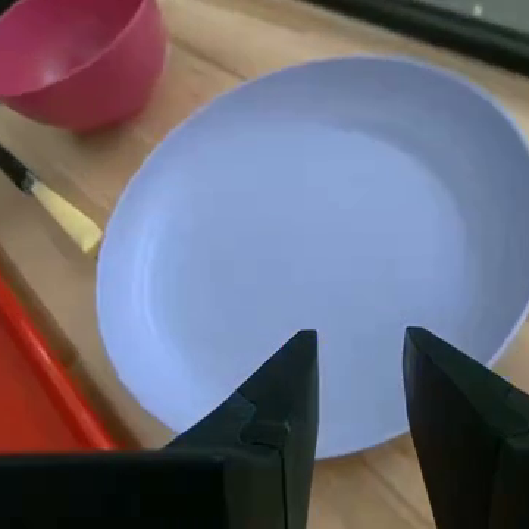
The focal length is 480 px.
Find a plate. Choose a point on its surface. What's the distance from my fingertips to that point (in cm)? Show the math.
Where the fingertips would meet: pixel (359, 346), depth ≈ 10.9 cm
Plate: pixel (331, 210), depth ≈ 30.0 cm
Ahead = object depth − fingertip depth = 30.0 − 10.9 = 19.1 cm
Right of the fingertips ≈ 0.1 cm
Down from the fingertips ≈ -5.3 cm
Total distance = √(ahead² + right² + down²) = √(19.1² + 0.1² + (-5.3)²) = 19.8 cm
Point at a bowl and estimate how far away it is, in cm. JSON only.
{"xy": [71, 52], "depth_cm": 42.0}
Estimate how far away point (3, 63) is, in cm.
37.9
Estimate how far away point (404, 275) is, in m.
0.266
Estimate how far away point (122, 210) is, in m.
0.300
